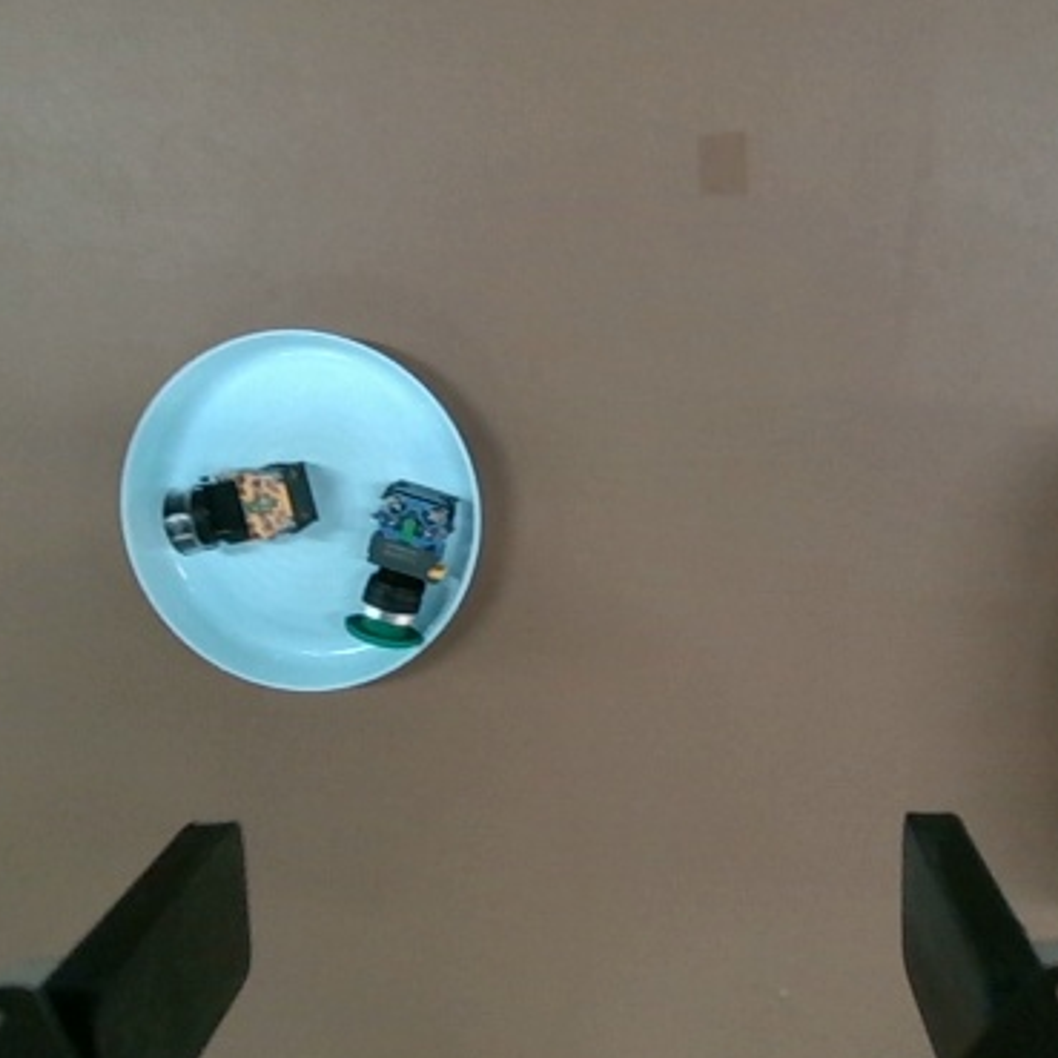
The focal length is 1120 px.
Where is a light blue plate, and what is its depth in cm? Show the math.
Position in the image: (319, 399)
Edge pixels: (301, 331), (301, 689)
Size in the image = 689 - 331 = 358 px
Actual size ≈ 18.4 cm
Distance = focal length × actual size / size in the image = 1120 × 18.4 / 358 = 57.6 cm
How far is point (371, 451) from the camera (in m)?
0.569
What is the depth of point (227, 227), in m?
0.564
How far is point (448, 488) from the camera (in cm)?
56.7
